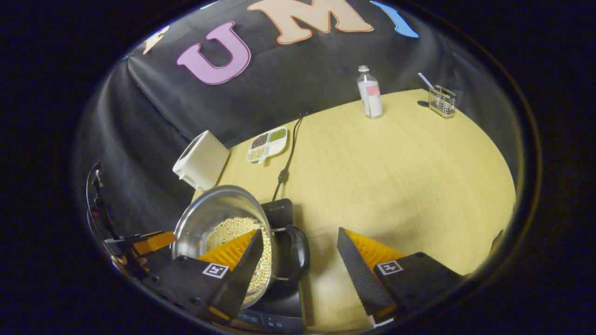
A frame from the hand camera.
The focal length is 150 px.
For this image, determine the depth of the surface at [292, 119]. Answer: 24.4 in
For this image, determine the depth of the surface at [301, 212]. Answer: 12.4 in
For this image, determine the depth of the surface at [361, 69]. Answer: 11.9 in
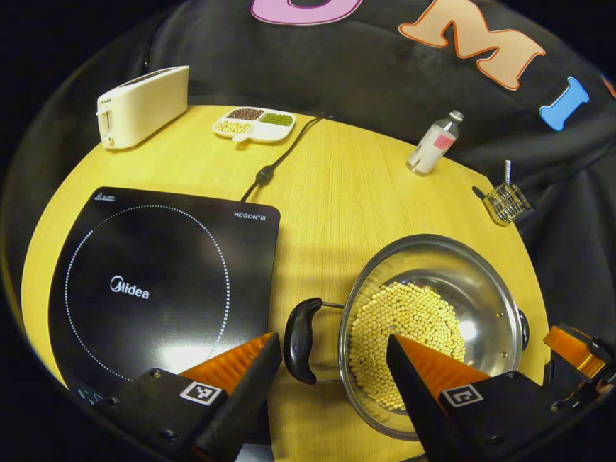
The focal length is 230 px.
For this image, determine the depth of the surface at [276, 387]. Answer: 6.7 in
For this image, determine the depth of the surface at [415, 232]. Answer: 13.5 in
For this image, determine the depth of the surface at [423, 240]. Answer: 9.0 in
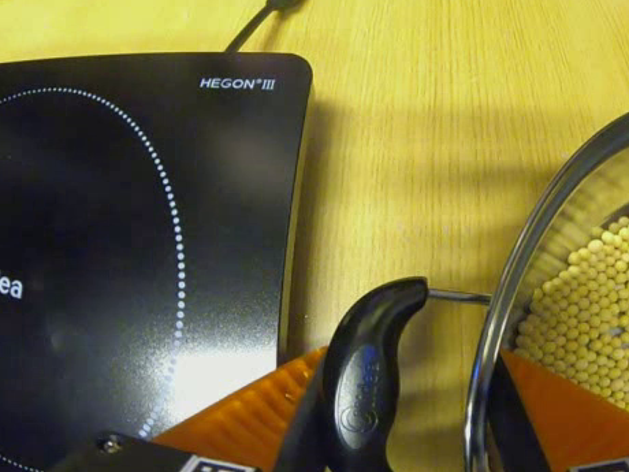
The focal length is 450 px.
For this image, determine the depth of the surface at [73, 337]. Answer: 5.5 in
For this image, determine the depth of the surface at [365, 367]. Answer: 4.5 in
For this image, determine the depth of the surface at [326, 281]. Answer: 7.6 in
